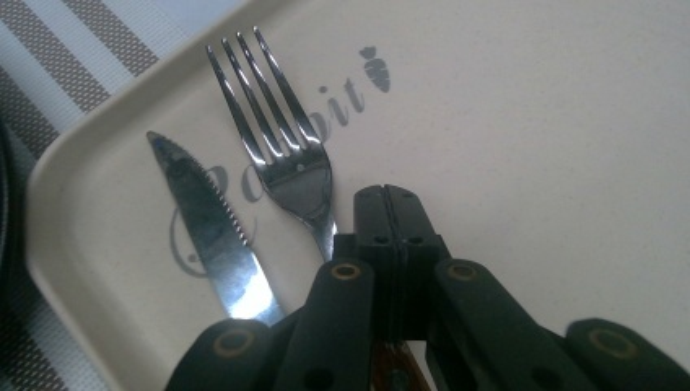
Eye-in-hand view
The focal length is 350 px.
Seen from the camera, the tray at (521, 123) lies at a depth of 13 centimeters.
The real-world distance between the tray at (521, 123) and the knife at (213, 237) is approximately 11 centimeters.
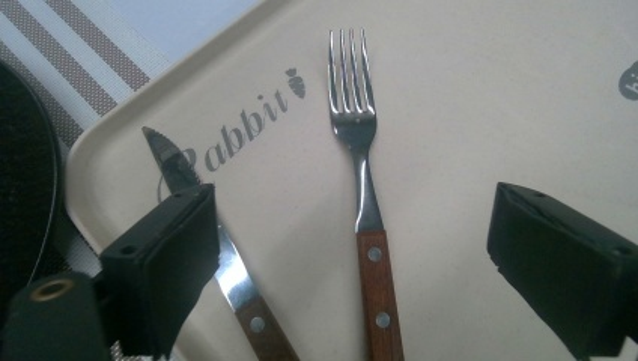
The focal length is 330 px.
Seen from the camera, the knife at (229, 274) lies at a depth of 15 centimeters.
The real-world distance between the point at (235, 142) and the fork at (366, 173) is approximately 7 centimeters.
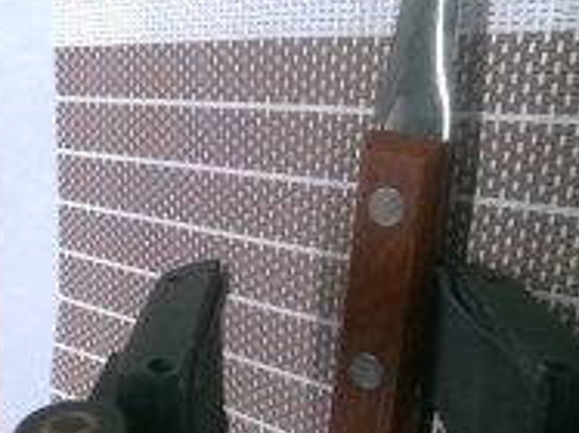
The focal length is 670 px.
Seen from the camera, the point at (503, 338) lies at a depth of 8 centimeters.
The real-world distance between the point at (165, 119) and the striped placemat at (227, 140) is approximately 2 centimeters.
